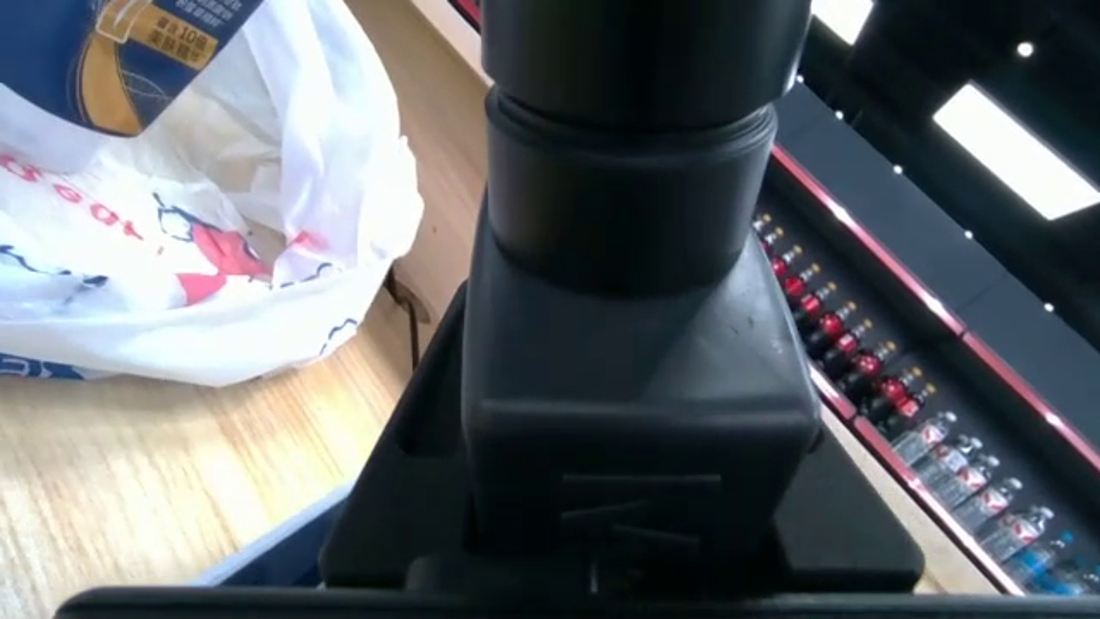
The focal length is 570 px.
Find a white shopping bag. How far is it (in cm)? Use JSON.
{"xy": [196, 257], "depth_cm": 26.8}
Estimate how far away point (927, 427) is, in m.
1.736
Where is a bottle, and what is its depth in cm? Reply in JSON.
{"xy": [990, 501], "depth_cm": 166.5}
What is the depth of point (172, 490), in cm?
17.4
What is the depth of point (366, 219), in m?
0.297
